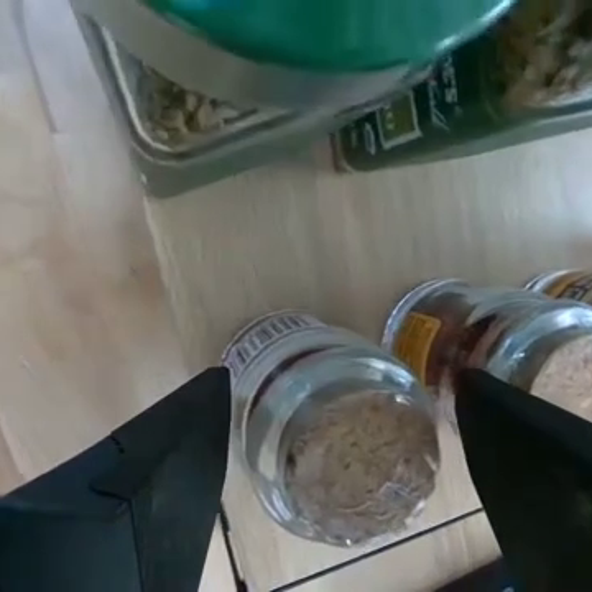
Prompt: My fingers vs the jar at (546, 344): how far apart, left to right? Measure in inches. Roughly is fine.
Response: Right: 2in.

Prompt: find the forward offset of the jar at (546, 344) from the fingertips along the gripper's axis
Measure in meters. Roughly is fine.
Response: 0.01m.

